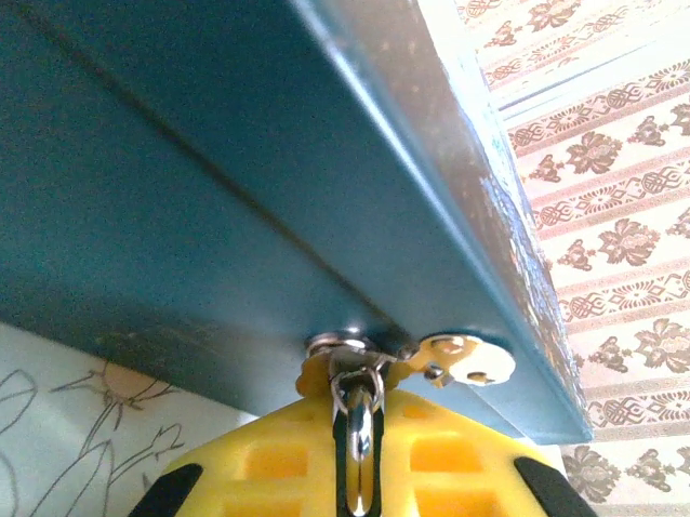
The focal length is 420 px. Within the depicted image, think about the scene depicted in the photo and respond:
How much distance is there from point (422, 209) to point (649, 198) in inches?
26.18

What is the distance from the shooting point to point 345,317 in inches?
2.63

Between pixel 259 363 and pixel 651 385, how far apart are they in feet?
2.020

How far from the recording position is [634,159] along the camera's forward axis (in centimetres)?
58.3

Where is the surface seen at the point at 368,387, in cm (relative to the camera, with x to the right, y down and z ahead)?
(0.4, 2.3, 7.6)

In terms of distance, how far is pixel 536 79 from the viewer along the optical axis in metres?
0.640

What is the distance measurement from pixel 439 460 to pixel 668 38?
737 mm

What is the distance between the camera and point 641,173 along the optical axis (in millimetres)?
575

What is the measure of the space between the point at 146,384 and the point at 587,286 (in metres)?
0.626

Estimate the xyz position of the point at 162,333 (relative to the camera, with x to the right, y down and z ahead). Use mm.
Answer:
(-31, 13, 73)

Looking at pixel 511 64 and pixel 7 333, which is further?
pixel 511 64

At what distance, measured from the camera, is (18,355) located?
0.070 meters

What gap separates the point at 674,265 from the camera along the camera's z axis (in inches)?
21.12

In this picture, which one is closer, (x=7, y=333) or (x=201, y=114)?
(x=201, y=114)

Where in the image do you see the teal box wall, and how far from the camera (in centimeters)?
(215,162), 4.1 centimeters

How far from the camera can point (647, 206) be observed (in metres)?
0.564

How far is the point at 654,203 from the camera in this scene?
56.1 centimetres

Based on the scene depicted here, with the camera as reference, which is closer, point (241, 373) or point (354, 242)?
point (354, 242)
